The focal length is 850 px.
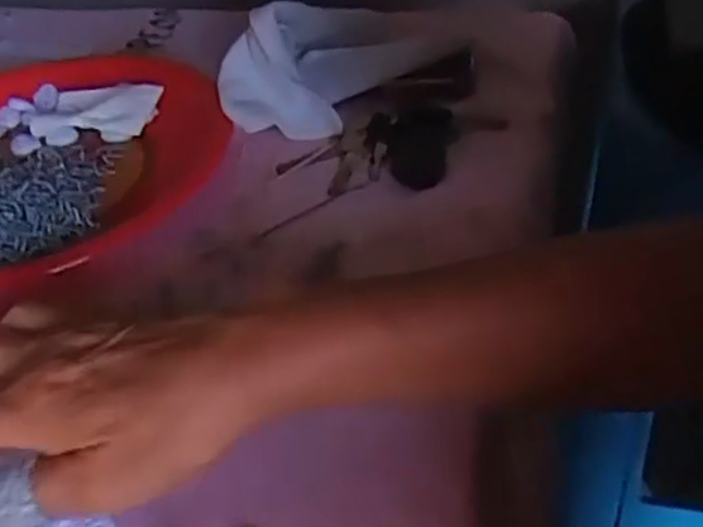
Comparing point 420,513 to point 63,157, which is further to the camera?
point 63,157

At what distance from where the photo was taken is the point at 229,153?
1.798 feet

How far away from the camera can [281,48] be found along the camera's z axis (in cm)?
53.7

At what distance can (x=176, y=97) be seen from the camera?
605mm

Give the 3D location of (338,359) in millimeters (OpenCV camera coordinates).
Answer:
(-5, 35, 326)

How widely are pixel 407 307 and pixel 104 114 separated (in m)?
0.334

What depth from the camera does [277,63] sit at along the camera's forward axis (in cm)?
54.5

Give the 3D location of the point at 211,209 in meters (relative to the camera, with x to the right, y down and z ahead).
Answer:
(-0.083, -0.033, 0.507)

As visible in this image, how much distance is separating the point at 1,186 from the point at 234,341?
267 millimetres

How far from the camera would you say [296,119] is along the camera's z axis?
0.564 m

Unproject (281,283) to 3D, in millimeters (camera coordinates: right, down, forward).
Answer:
(-38, 10, 464)

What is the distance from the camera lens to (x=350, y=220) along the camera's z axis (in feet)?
1.603

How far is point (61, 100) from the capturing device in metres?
0.600

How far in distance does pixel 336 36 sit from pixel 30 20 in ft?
1.058

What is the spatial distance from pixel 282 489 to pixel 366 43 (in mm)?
358

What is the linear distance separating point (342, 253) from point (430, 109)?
0.149 m

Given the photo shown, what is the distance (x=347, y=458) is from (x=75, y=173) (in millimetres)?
294

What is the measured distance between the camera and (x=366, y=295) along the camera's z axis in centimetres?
34.1

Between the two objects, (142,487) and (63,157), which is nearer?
(142,487)

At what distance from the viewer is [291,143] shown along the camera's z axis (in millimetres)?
559
